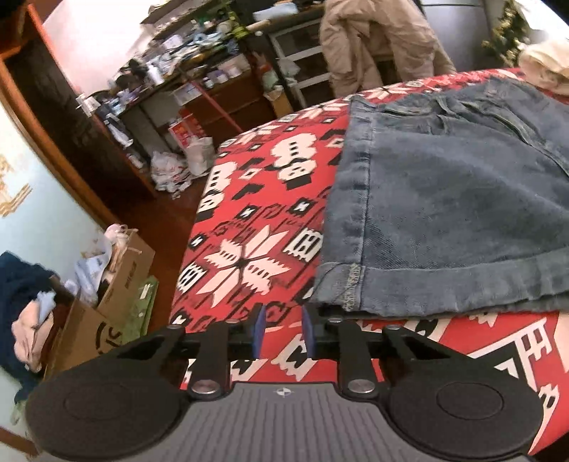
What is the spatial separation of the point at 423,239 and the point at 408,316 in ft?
0.203

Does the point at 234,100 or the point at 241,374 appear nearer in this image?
the point at 241,374

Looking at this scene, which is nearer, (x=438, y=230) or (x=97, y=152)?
(x=438, y=230)

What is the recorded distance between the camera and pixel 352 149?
0.828 feet

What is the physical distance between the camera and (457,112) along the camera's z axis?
0.851 feet

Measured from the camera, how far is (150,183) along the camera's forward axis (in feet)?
5.808

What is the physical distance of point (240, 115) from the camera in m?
1.528

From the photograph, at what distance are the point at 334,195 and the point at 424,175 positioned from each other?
87mm

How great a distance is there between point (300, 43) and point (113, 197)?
85.09 inches

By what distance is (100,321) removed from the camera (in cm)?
84.7

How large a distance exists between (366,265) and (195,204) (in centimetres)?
147.1

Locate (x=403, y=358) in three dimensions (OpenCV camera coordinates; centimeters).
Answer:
(3.6, 3.3, 6.9)

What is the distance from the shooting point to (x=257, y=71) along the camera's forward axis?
1.397m

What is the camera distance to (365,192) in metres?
0.217

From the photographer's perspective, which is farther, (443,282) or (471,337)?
(443,282)

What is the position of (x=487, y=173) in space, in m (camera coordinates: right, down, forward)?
(0.187, -0.069, 0.184)

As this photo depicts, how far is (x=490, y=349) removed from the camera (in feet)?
0.381

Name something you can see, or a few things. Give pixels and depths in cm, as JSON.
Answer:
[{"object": "blanket", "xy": [249, 213], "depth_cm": 29.8}, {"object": "shorts", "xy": [462, 213], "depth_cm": 17.4}]
